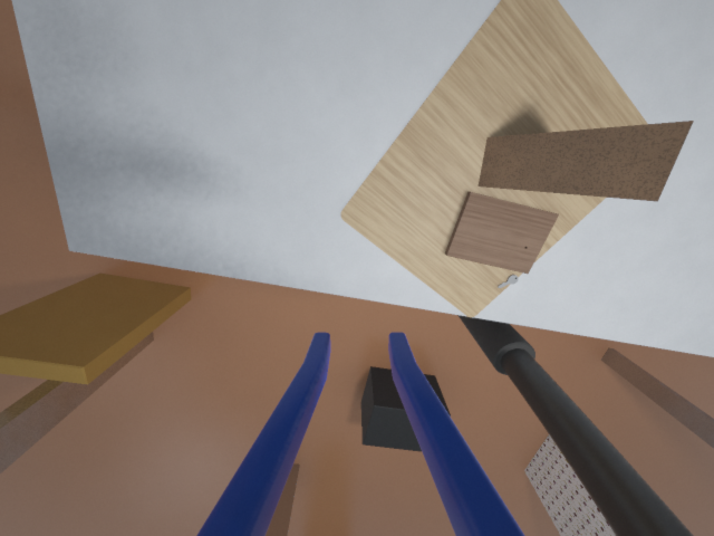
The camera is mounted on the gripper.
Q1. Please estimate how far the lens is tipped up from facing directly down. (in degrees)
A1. 22°

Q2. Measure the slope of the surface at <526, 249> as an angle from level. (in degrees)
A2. 0°

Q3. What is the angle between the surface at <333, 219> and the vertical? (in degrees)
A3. 90°

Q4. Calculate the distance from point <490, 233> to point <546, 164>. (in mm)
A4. 135 mm

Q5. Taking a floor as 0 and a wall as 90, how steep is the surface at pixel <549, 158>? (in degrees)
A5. 59°

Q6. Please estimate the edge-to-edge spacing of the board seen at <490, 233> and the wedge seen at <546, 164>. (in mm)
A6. 11 mm

